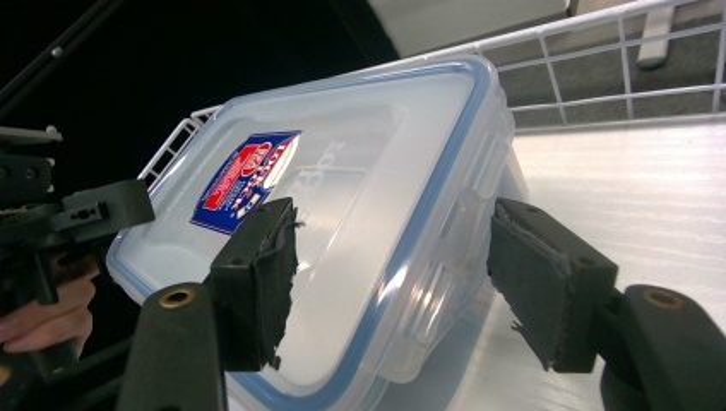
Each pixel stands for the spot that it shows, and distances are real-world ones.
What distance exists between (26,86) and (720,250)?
0.890 meters

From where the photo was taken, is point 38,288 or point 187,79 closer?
point 38,288

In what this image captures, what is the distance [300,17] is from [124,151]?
24.37 inches

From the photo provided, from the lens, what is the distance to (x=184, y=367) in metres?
0.052

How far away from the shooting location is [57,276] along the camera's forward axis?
22.2 cm

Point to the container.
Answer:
(343, 240)

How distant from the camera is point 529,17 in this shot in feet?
4.567

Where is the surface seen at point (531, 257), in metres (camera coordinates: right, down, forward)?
(0.037, 0.011, 0.081)

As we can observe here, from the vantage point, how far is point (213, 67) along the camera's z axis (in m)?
0.886

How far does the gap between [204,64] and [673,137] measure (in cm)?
89.6

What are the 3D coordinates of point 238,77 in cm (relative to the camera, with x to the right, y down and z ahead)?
(-31.5, -32.4, 94.6)

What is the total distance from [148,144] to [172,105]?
0.340 ft

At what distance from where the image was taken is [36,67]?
0.624 m

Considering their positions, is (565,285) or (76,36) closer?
(565,285)

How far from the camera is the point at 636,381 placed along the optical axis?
6.2cm

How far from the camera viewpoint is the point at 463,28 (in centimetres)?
147.5

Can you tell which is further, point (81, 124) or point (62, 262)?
point (81, 124)

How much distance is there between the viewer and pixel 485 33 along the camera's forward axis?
4.850 ft
